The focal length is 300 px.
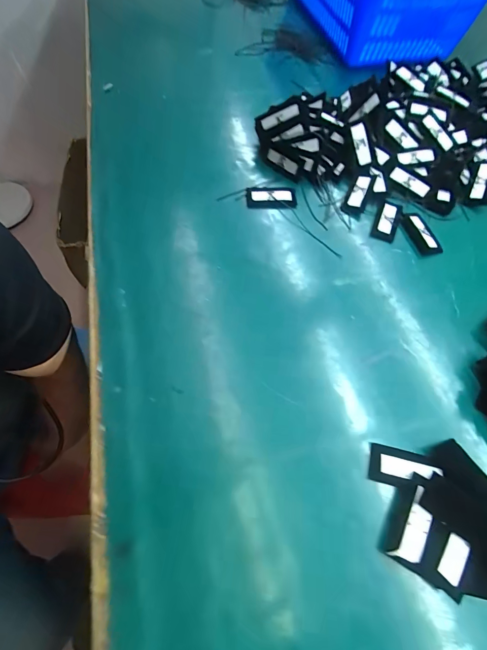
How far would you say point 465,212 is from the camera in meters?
0.446

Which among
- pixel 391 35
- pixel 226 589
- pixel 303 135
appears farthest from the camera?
pixel 391 35

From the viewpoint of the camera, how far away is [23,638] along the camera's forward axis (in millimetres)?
434

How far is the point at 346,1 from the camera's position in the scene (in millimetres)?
564

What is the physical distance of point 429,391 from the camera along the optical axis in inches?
12.56

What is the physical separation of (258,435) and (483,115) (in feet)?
2.013

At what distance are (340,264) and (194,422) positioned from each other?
0.872 feet

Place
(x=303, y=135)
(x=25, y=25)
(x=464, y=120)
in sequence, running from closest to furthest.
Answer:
(x=303, y=135)
(x=464, y=120)
(x=25, y=25)

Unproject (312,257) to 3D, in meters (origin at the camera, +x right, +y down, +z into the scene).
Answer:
(0.090, -0.088, 0.385)

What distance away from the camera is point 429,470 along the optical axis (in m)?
0.276

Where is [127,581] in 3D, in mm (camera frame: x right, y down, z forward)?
(-93, 207, 238)

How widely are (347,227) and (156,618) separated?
0.465 m

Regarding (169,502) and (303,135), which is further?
(303,135)

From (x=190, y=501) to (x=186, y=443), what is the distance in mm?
49

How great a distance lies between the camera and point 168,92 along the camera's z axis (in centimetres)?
104.9

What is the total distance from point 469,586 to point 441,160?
1.769 feet

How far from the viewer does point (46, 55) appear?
3.441ft

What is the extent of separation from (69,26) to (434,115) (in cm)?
118.6

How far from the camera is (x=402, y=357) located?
0.337 m

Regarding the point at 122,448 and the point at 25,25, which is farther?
the point at 25,25

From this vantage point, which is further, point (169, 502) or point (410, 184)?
point (410, 184)

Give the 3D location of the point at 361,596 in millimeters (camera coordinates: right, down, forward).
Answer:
(96, 221, 241)

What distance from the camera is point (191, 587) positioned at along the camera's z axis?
0.782 ft
